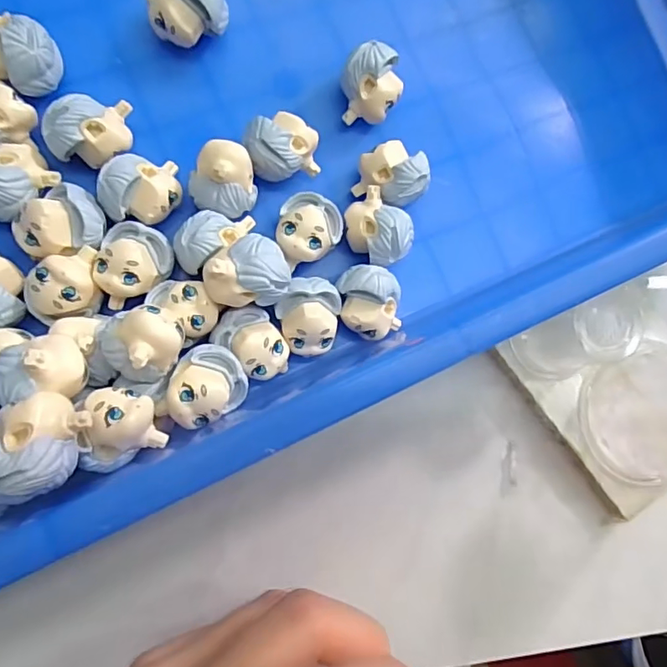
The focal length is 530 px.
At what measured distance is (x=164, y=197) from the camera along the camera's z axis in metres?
0.187

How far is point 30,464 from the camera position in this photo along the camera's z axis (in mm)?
134

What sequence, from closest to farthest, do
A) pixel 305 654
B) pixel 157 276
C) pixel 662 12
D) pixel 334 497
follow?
1. pixel 305 654
2. pixel 157 276
3. pixel 334 497
4. pixel 662 12

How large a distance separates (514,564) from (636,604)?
0.058 metres

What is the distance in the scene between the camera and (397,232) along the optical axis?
195 mm

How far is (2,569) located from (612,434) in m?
0.219

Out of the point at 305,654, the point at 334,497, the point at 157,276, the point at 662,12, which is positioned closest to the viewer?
the point at 305,654

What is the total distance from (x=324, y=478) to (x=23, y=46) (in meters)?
0.185

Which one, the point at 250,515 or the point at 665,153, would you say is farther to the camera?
the point at 665,153

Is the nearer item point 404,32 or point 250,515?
point 250,515

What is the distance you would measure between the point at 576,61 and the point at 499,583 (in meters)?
0.230

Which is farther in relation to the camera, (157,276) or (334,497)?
(334,497)

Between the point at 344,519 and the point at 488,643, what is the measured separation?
0.080 meters

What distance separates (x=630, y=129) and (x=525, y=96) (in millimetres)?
53

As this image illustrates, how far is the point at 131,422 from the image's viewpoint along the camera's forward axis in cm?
15.5

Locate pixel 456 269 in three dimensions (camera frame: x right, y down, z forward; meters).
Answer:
(0.051, -0.027, 0.222)

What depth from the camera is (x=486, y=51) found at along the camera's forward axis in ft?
0.759

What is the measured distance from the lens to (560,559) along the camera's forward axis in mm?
226

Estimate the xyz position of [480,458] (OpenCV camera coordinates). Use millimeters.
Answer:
(61, 52, 222)

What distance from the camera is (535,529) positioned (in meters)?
0.225

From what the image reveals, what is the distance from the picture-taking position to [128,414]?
0.154m

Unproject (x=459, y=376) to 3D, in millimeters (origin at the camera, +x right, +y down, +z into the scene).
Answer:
(53, 18, 222)

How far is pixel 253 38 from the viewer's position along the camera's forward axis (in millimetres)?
212
